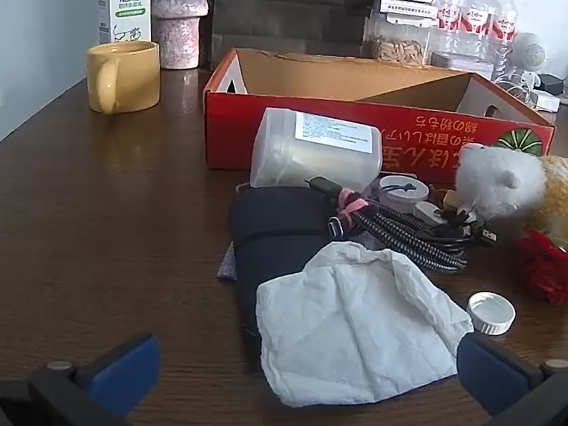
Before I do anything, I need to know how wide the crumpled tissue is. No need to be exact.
The crumpled tissue is roughly 8cm across.
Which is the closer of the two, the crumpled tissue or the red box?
Comparing how far the crumpled tissue and the red box are from the camera, the nearer is the crumpled tissue.
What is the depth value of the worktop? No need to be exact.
Seen from the camera, the worktop lies at a depth of 29cm.
